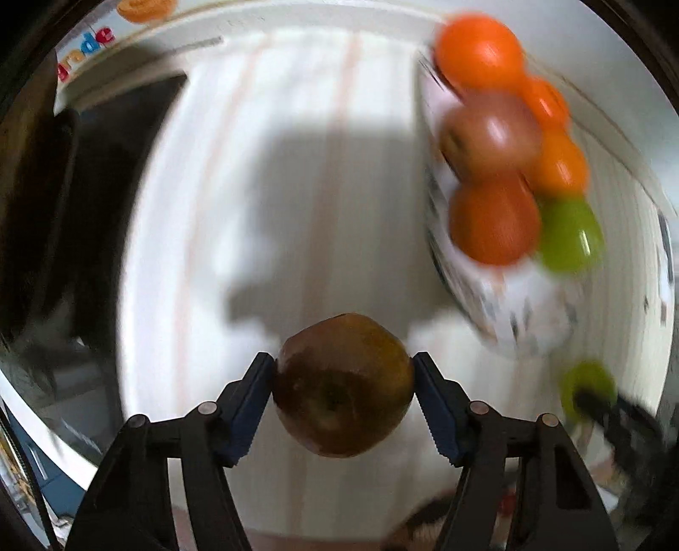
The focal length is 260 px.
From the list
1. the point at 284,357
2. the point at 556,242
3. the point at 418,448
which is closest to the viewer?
the point at 284,357

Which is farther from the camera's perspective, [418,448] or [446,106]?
[418,448]

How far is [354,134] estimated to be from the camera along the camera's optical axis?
157 millimetres

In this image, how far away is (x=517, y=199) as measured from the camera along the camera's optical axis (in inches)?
3.97

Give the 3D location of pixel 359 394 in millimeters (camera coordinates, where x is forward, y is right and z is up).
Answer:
(84, 6, -36)

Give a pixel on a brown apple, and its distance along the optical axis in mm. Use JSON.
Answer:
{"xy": [343, 385], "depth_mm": 85}

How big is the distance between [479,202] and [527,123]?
6.5cm

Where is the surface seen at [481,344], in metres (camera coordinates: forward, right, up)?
(0.159, 0.095, -0.038)

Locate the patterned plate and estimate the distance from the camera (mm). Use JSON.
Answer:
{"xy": [526, 314], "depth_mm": 148}

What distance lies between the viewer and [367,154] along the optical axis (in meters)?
0.157

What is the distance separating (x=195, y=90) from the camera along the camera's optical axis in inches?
5.89

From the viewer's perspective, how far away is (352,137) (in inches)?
6.18

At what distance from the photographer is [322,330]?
10.1cm

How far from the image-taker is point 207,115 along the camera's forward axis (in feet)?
0.494

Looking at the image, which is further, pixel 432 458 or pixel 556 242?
pixel 432 458

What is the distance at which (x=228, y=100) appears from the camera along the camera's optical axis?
0.152 metres

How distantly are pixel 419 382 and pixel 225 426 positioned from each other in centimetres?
7.6

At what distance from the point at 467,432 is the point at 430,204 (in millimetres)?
114

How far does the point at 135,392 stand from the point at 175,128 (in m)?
0.212
